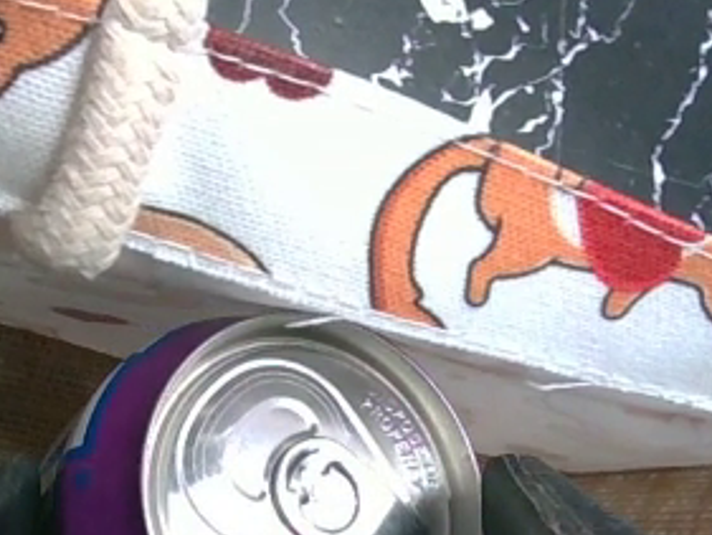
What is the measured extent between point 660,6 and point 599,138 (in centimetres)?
5.8

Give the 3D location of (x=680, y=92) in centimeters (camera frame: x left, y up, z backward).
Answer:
(-10.8, 5.8, -34.3)

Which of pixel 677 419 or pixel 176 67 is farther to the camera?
pixel 677 419

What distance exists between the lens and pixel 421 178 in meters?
0.132

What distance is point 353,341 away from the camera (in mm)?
135

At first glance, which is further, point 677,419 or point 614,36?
point 614,36

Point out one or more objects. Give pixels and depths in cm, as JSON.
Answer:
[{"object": "upright purple Fanta can", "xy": [282, 518], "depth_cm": 12.2}]

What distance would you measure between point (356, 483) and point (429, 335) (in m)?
0.026

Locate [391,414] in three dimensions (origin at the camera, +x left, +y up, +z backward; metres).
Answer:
(-0.005, -0.020, -0.134)

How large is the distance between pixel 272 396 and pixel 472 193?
3.7cm

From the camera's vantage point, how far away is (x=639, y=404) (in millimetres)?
158

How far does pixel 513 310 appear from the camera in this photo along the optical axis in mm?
143

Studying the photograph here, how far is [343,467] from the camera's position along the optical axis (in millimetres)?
128

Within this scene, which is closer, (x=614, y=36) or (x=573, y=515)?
(x=573, y=515)

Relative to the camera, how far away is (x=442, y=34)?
1.007 feet

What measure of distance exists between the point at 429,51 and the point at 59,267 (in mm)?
197

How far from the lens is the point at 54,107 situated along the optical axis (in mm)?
116

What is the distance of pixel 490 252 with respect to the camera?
13.8cm
